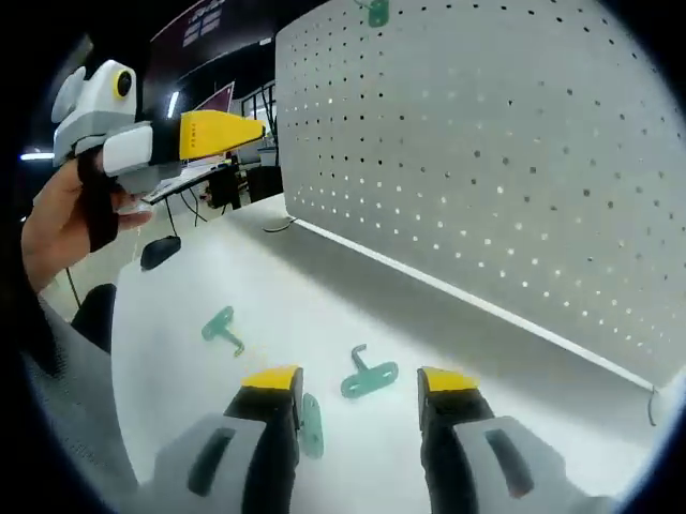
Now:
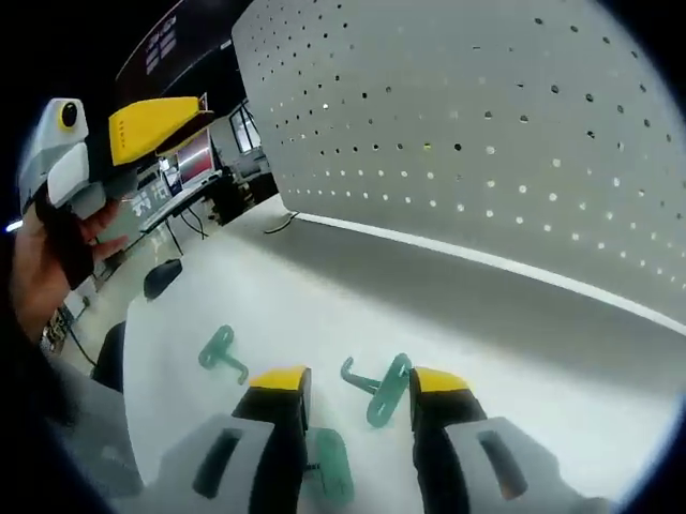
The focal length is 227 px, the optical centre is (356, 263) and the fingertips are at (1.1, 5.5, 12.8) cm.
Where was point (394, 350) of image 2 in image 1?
[383, 357]
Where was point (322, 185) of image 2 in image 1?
[327, 202]
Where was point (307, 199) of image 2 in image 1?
[312, 211]
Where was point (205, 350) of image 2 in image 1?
[207, 325]
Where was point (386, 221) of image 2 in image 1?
[381, 246]
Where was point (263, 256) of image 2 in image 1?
[262, 252]
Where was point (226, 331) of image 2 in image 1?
[228, 311]
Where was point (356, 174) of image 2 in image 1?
[361, 201]
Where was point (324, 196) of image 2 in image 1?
[327, 212]
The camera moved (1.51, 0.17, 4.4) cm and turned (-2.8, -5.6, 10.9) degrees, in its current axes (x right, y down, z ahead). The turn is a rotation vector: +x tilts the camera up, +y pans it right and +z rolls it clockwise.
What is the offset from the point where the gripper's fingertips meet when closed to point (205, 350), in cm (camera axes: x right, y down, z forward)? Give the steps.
In image 1: (207, 325)
Lens distortion: too large to triangulate
Depth by eye ≈ 16.3 cm
Right of the camera ≈ -13.9 cm
Down from the camera ≈ 8.0 cm
Offset = (right, down, depth) − fingertips = (-13.9, 8.0, 16.3) − (1.1, 5.5, 12.8) = (-15.0, 2.5, 3.5) cm
Would the fingertips close on that exact spot? no
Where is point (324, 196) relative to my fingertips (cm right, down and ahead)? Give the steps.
In image 1: (327, 212)
Lens distortion: small
Corrected for the turn = (327, 212) rotated by (2.8, 5.6, -10.9) degrees = (339, 205)
Parallax in x = 339 − 324 = 15 px
Pixels from centre = 339 − 356 = -17 px
Depth = (focal length × move right − pixels from centre × move ahead) / parallax = (227 × 1.51 − (-17) × 4.4) / 15 = (342.77 − (-74.8)) / 15 = 417.57 / 15 = 27.8 cm
Right of the camera ≈ -4.1 cm
Down from the camera ≈ -8.5 cm
Offset = (right, down, depth) − fingertips = (-4.1, -8.5, 27.8) − (1.1, 5.5, 12.8) = (-5.2, -14.0, 15.0) cm
Would the fingertips close on that exact spot? no
